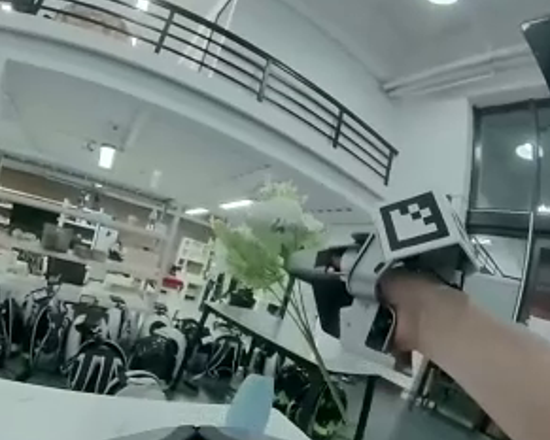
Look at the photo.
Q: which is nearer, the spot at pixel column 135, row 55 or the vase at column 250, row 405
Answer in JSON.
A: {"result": "vase at column 250, row 405"}
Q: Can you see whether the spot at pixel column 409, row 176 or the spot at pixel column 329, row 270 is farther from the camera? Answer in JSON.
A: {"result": "spot at pixel column 409, row 176"}
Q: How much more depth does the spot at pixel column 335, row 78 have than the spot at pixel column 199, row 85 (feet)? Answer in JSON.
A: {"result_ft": 5.4}
